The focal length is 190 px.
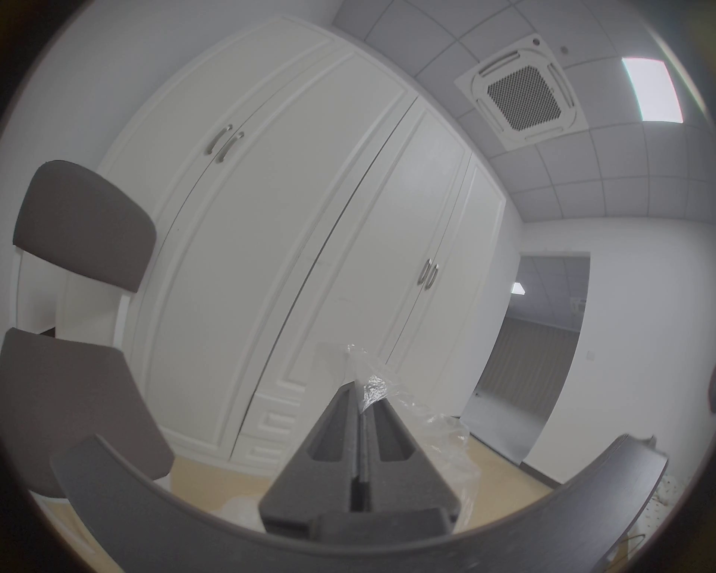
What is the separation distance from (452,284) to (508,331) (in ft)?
19.986

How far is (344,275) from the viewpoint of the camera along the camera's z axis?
0.581 meters

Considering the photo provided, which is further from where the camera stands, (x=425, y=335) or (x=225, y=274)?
(x=425, y=335)

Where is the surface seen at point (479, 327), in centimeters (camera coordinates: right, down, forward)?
(131.1, 43.6, 185.5)

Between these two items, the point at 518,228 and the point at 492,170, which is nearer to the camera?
the point at 492,170

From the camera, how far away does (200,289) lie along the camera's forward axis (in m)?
0.418

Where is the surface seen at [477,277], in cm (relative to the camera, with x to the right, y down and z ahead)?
(60.0, -4.9, 86.9)

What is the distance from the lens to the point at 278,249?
0.493 m

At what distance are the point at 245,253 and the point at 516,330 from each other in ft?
22.894

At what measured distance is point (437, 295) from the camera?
0.759 meters

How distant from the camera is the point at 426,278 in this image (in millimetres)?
718

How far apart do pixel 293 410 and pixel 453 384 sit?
181.5 cm

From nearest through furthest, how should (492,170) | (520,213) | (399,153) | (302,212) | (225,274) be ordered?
1. (225,274)
2. (302,212)
3. (399,153)
4. (492,170)
5. (520,213)

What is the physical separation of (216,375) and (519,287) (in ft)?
17.949

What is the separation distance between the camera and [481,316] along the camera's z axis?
6.046 ft

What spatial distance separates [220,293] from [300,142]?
486mm

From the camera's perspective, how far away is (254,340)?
49.3 cm

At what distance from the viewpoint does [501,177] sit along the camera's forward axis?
179.9cm

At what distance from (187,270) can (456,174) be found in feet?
3.493

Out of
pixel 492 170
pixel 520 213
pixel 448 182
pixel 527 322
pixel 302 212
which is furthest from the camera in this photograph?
pixel 527 322

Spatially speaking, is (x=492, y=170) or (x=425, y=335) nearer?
(x=425, y=335)

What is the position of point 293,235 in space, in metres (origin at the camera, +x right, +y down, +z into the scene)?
(-0.177, -0.143, 0.506)

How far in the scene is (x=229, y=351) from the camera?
0.464 meters
